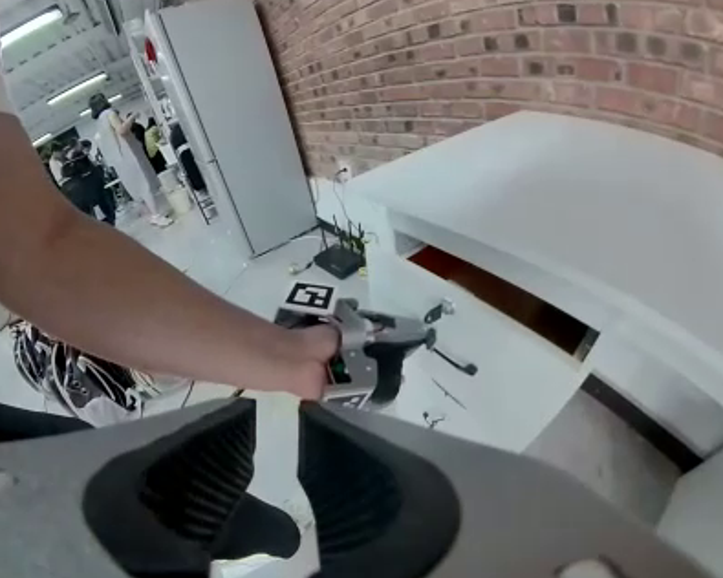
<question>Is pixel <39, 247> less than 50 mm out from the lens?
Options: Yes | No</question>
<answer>No</answer>
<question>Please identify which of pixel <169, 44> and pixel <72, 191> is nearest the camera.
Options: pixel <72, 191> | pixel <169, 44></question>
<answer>pixel <169, 44></answer>
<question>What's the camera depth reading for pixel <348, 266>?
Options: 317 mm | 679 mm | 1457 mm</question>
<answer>1457 mm</answer>
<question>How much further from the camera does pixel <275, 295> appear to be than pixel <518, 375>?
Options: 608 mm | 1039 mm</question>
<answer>1039 mm</answer>
